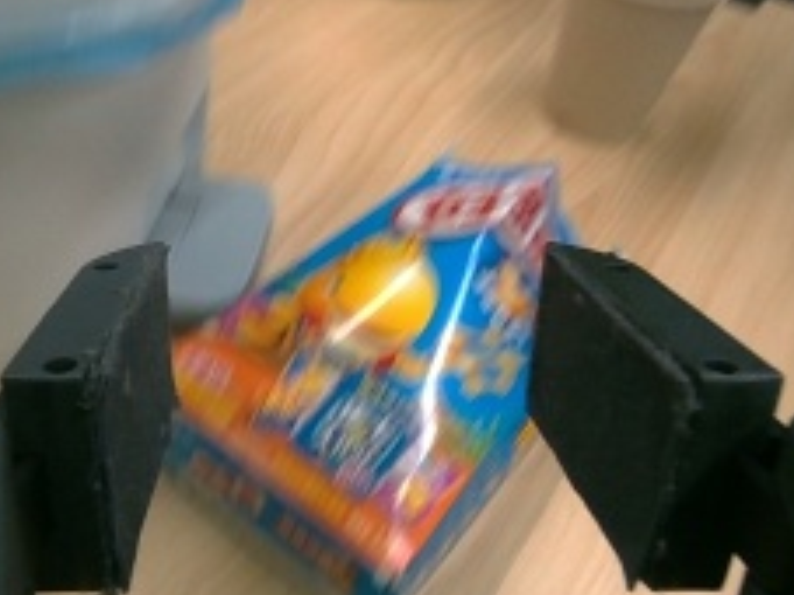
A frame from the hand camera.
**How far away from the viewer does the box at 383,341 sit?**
8.4in

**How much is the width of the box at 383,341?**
3.4in

